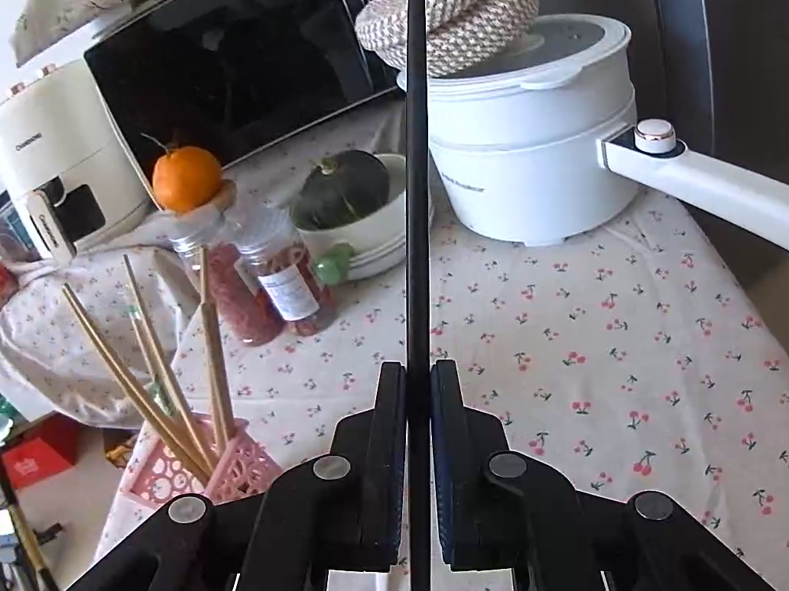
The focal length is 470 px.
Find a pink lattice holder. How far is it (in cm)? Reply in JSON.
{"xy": [245, 471], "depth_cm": 25.3}
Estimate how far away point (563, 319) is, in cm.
37.8
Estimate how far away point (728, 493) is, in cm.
21.4
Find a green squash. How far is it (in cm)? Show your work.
Location: (347, 188)
Edge pixels: (291, 205), (388, 174)
Span in the image = √((388 − 291)² + (205 − 174)²) = 102 px
Real span ≈ 11.1 cm
Depth = focal length × real span ÷ span in the image = 470 × 11.1 ÷ 102 = 51.1 cm
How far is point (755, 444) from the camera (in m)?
0.23
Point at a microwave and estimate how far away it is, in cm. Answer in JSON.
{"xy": [245, 50], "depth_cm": 53.3}
